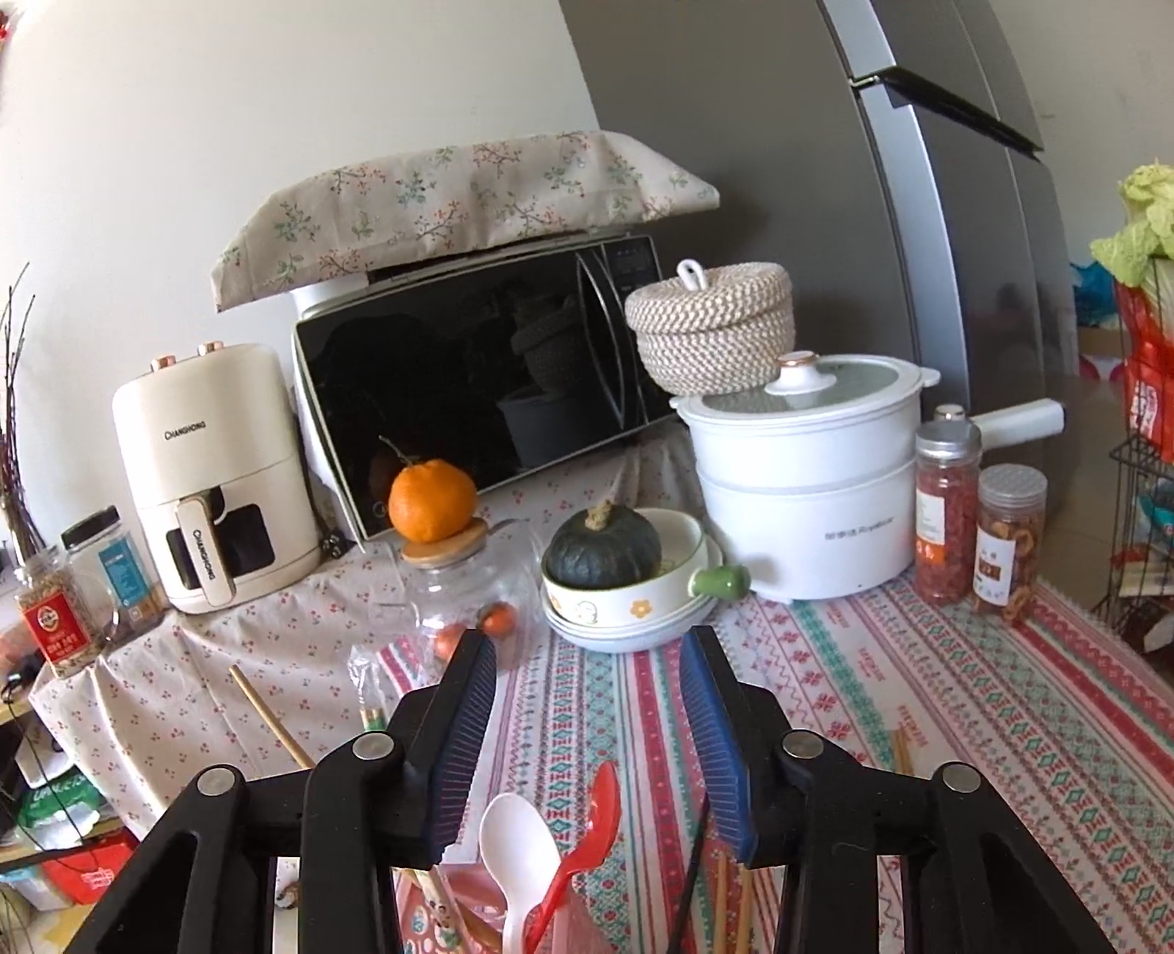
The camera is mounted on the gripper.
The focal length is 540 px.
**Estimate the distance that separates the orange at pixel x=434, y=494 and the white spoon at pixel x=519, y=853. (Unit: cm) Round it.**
34

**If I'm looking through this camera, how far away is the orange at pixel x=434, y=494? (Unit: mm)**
461

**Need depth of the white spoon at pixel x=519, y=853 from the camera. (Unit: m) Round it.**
0.17

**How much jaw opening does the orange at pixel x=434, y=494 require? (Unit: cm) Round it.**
8

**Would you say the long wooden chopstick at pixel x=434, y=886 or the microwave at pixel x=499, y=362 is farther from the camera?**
microwave

